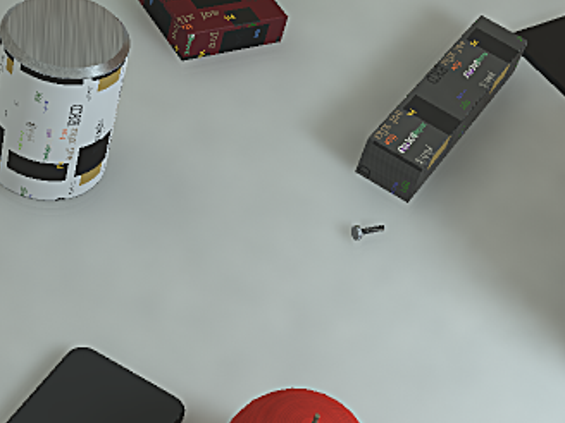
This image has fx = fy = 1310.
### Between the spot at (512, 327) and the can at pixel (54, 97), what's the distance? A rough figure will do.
321 mm

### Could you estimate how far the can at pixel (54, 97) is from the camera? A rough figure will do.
756 mm

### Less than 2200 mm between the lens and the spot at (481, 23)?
Yes

